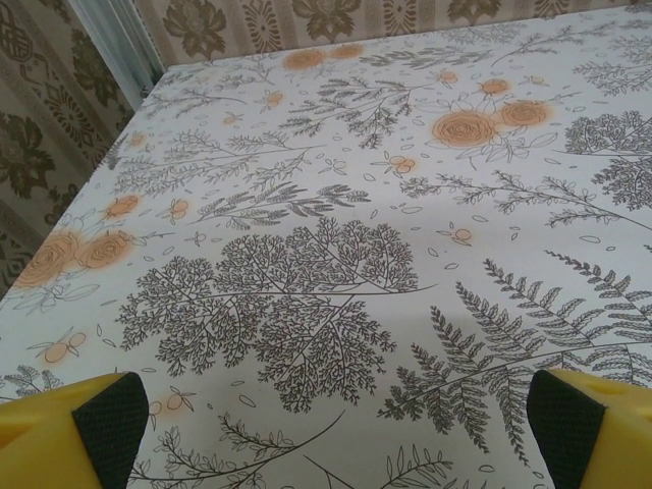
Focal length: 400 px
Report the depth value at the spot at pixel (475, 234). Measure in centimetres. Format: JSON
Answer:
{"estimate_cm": 20.4}
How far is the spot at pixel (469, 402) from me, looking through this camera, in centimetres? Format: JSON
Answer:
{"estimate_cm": 15.2}
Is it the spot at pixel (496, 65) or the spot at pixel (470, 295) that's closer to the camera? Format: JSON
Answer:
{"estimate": "spot at pixel (470, 295)"}
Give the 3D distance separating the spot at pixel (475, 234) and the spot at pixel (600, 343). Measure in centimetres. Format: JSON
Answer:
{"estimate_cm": 7.3}
